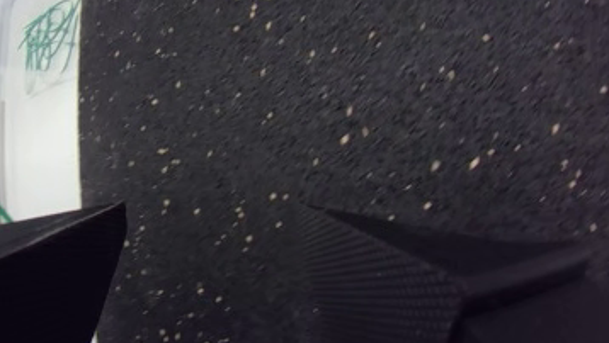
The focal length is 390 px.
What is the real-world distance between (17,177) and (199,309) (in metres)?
0.486

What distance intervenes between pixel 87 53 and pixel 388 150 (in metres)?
0.384

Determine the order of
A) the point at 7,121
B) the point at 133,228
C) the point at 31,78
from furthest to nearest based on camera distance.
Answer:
the point at 7,121, the point at 31,78, the point at 133,228

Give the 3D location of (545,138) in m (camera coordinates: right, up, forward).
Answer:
(0.151, 0.013, 0.206)

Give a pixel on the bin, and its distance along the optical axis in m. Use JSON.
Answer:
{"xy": [11, 19], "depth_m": 0.398}

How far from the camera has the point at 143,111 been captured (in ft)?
1.190

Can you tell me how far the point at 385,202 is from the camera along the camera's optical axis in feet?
0.844

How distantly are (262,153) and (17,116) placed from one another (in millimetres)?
549

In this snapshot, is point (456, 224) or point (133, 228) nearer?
point (456, 224)

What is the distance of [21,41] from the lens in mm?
422

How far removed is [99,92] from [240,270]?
0.880ft

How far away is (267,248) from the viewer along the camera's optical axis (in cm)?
30.2

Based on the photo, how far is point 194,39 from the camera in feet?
1.069

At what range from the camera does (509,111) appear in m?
0.216

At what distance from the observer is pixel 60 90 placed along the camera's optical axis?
470 millimetres

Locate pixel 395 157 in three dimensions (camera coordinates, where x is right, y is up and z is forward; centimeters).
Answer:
(6.1, 0.8, 25.2)

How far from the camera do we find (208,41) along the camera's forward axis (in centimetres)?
31.9

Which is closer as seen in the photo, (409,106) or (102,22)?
(409,106)
